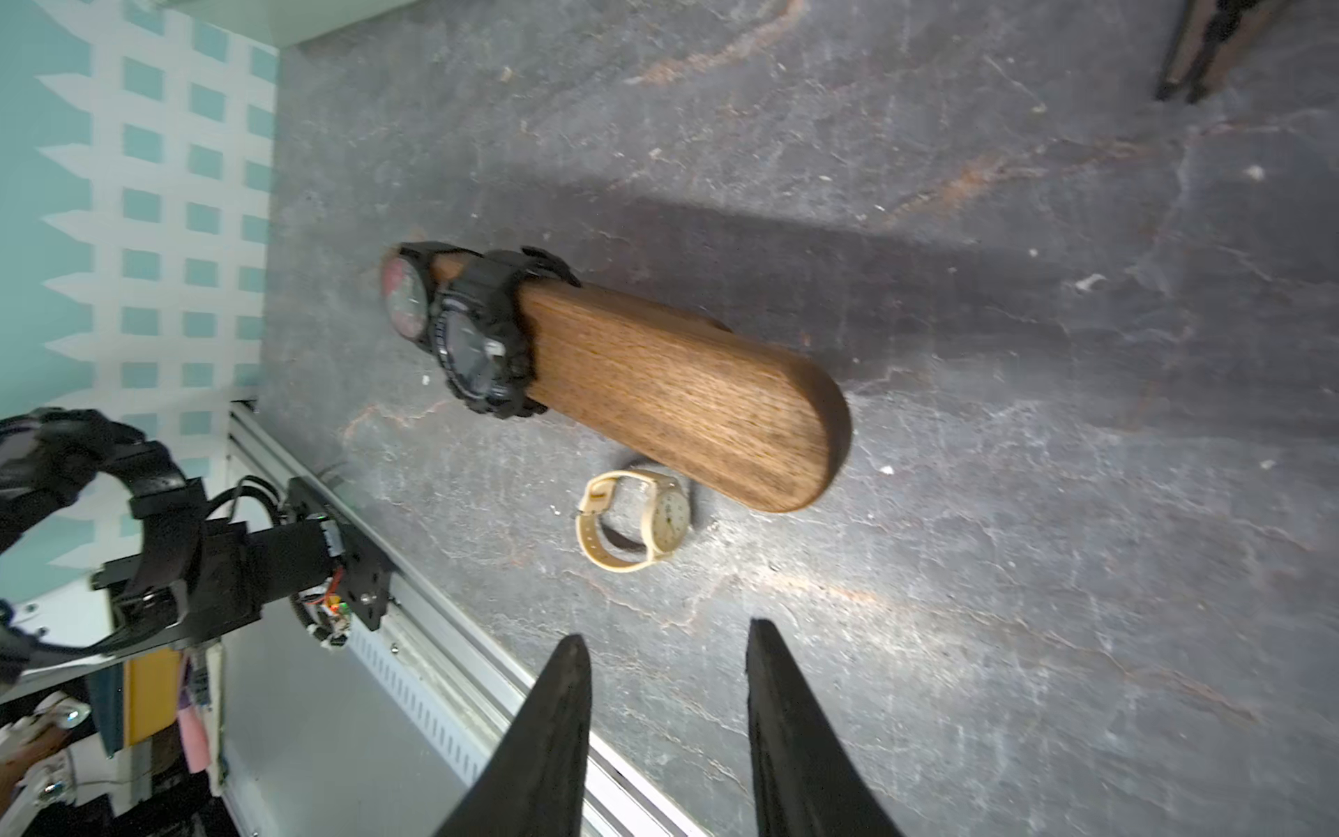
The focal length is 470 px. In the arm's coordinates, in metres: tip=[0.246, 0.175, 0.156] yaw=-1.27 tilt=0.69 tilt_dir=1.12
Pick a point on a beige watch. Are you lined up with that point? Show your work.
Beige watch: at (667, 503)
Going straight down, the gripper lands at: (824, 516)
Gap right in the picture ≈ -0.075 m
Gap up in the picture ≈ 0.000 m
Picture right, in the arm's axes = (cos(yaw), sin(yaw)) = (cos(-1.27), sin(-1.27)) = (0.296, -0.955)
Picture up, in the arm's axes = (-sin(yaw), cos(yaw)) = (0.955, 0.296)
Move = gap right * picture right + gap up * picture up = -0.075 * (0.296, -0.955) + 0.000 * (0.955, 0.296) = (-0.022, 0.072) m
New position = tip + move = (0.246, 0.175) + (-0.022, 0.072) = (0.224, 0.247) m
Length of the move = sqrt((-0.022)^2 + 0.072^2) = 0.075 m
Lined up (within 0.02 m)? 0.075 >= 0.02, so no
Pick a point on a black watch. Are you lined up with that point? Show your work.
Black watch: at (481, 344)
Going straight down, the gripper lands at: (824, 516)
Gap right in the picture ≈ -0.116 m
Gap up in the picture ≈ 0.073 m
Picture right, in the arm's axes = (cos(yaw), sin(yaw)) = (cos(-1.27), sin(-1.27)) = (0.296, -0.955)
Picture up, in the arm's axes = (-sin(yaw), cos(yaw)) = (0.955, 0.296)
Move = gap right * picture right + gap up * picture up = -0.116 * (0.296, -0.955) + 0.073 * (0.955, 0.296) = (0.035, 0.132) m
New position = tip + move = (0.246, 0.175) + (0.035, 0.132) = (0.281, 0.307) m
Length of the move = sqrt(0.035^2 + 0.132^2) = 0.137 m
Lined up (within 0.02 m)? 0.137 >= 0.02, so no
